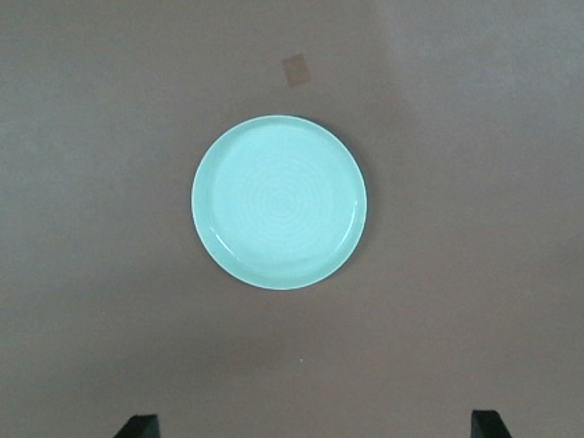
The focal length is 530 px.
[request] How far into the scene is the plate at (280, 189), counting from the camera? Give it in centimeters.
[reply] From where the picture was taken, the plate at (280, 189) is about 56.7 cm away.
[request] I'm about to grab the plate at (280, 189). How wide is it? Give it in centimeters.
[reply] The plate at (280, 189) measures 18.6 cm across.
